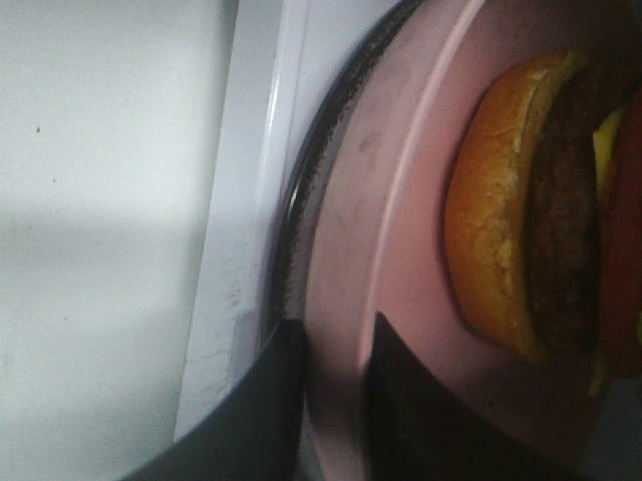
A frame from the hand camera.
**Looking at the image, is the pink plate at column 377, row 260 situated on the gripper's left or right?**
Right, I think.

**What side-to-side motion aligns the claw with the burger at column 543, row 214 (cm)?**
7 centimetres right to line up with the burger at column 543, row 214.

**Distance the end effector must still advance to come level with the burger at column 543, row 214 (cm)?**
3 centimetres forward.

